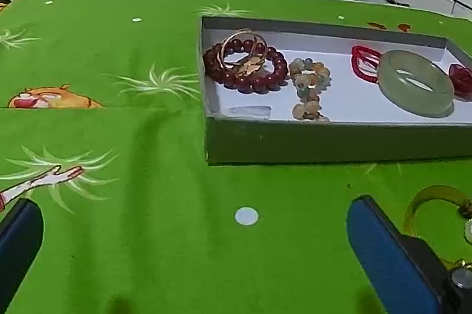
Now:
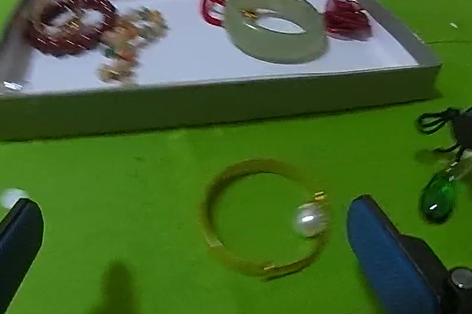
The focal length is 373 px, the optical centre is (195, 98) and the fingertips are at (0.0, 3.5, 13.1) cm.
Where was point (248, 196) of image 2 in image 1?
[429, 216]
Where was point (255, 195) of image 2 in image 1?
[433, 215]
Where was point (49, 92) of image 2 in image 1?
[275, 122]
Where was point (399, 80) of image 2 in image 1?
out of view
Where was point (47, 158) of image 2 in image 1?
[270, 181]
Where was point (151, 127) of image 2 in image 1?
[345, 161]
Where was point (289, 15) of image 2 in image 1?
[421, 77]
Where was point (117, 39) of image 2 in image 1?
[304, 82]
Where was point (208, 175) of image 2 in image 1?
[401, 200]
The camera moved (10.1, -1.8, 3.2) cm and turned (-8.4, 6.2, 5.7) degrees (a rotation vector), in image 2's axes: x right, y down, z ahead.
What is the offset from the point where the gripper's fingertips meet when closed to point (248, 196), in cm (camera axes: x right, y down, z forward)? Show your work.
Same point in image 1: (429, 216)
Lens distortion: too large to triangulate
Depth by eye ≈ 17.2 cm
Right of the camera ≈ 2.5 cm
Down from the camera ≈ 4.7 cm
From the fingertips = (right, down, depth) − fingertips = (2.5, 4.7, 17.2) − (0.0, 3.5, 13.1) = (2.5, 1.2, 4.1) cm
Would closing now pinch that exact spot? no
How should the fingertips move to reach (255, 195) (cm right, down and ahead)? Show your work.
Same point in image 1: (433, 215)
Lens distortion: too large to triangulate
Depth by eye ≈ 17.3 cm
Right of the camera ≈ 2.9 cm
Down from the camera ≈ 4.7 cm
From the fingertips = (right, down, depth) − fingertips = (2.9, 4.7, 17.3) − (0.0, 3.5, 13.1) = (2.9, 1.2, 4.2) cm
Would closing now pinch that exact spot? no
